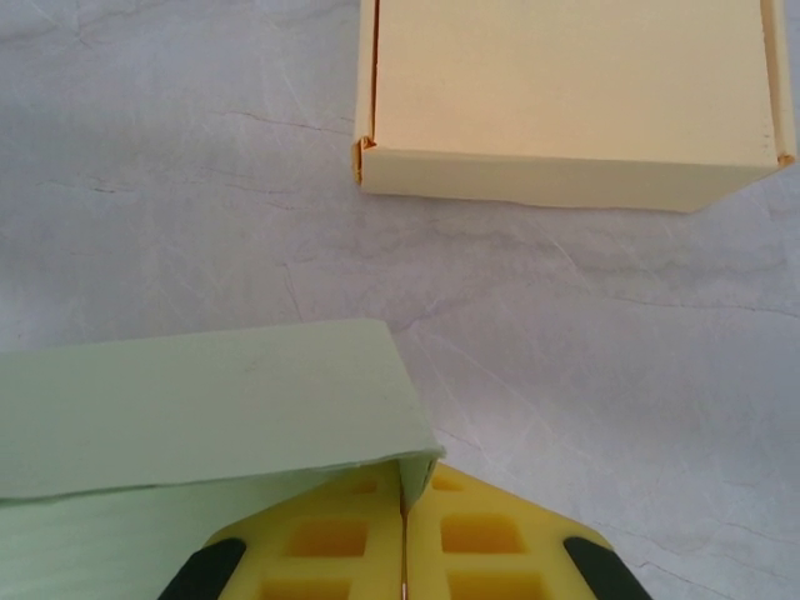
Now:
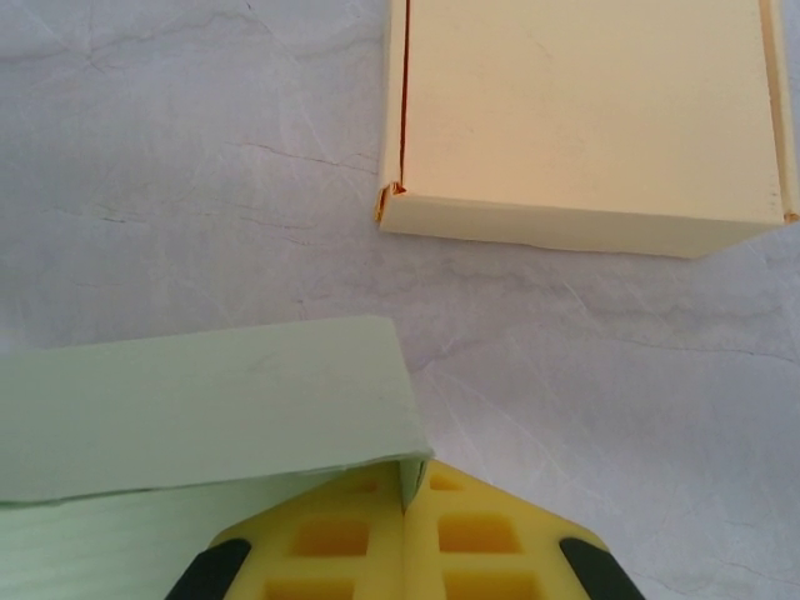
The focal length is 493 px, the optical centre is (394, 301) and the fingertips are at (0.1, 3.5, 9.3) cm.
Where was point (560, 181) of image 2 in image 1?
[538, 130]
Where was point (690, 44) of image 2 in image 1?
out of view
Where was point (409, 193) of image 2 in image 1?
[380, 146]
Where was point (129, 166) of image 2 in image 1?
[118, 138]
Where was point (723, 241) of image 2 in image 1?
[717, 191]
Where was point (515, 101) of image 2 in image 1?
[490, 50]
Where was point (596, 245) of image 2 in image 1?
[585, 200]
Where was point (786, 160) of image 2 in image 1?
[782, 100]
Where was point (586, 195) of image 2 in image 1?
[566, 143]
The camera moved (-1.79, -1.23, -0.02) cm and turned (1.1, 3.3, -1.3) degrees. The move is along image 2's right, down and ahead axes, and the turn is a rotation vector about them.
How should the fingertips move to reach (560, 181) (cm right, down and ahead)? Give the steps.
In image 1: (538, 130)
Lens distortion: small
Corrected for the turn = (538, 130) rotated by (-1.1, -3.3, 1.3) degrees = (510, 146)
Disparity in x = 510 - 560 = -50 px
Pixels from centre = 510 - 394 = 116 px
Depth = (focal length × move right - pixels from centre × move ahead) / disparity = (493 × (-1.79) - 116 × (-0.02)) / (-50) = (-882.47 - (-2.32)) / (-50) = -880.15 / (-50) = 17.6 cm
Right of the camera = (x - centre x) × depth / focal length = (560 - 394) × 17.6 / 493 = 5.9 cm
Down from the camera = (y - centre y) × depth / focal length = (181 - 301) × 17.6 / 493 = -4.3 cm
From the fingertips = (right, down, depth) - fingertips = (5.9, -4.3, 17.6) - (0.1, 3.5, 9.3) = (5.8, -7.8, 8.3) cm
Is that point where the fingertips would close? no
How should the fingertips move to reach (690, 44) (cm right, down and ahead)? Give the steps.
In image 1: out of view, so can't triangulate
Depth by eye ≈ 18.4 cm
Right of the camera ≈ 11.2 cm
Down from the camera ≈ -9.7 cm
From the fingertips = (right, down, depth) - fingertips = (11.2, -9.7, 18.4) - (0.1, 3.5, 9.3) = (11.1, -13.2, 9.1) cm
Is that point where the fingertips would close? no
